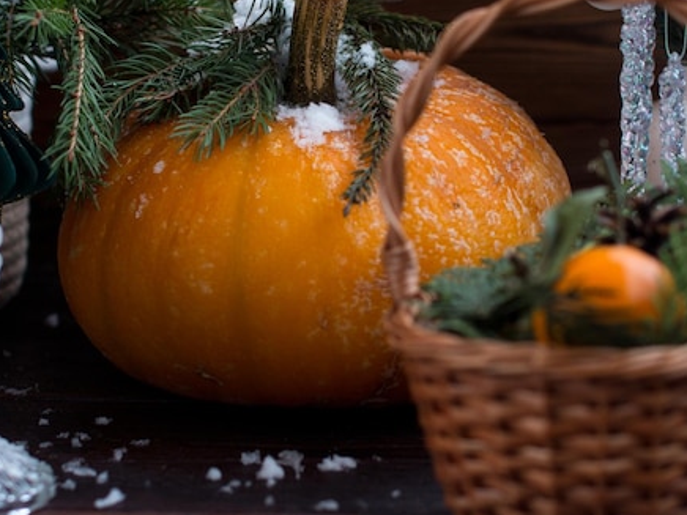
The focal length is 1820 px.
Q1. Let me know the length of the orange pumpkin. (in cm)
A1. 28.8

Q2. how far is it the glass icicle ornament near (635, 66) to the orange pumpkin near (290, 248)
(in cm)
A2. 24.2

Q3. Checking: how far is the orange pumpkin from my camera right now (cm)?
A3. 101.5

